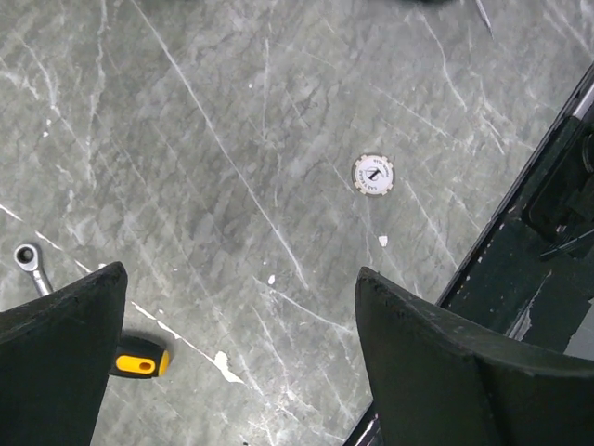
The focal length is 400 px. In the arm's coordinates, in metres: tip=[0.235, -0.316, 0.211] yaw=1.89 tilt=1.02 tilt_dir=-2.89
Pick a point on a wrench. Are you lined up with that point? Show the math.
Wrench: at (27, 251)
Where the gripper would land if it went straight down: (224, 274)
Offset right in the picture ≈ -0.161 m
Offset up in the picture ≈ 0.016 m
Picture right, in the arm's axes = (cos(yaw), sin(yaw)) = (cos(1.89), sin(1.89)) = (-0.314, 0.949)
Picture up, in the arm's axes = (-sin(yaw), cos(yaw)) = (-0.949, -0.314)
Move = offset right × picture right + offset up × picture up = -0.161 × (-0.314, 0.949) + 0.016 × (-0.949, -0.314) = (0.035, -0.158) m
Target = tip + move = (0.235, -0.316) + (0.035, -0.158) = (0.270, -0.474) m
Distance to move = √(0.035² + (-0.158)²) = 0.162 m
Lined up (within 0.02 m)? 0.162 ≥ 0.02, so no
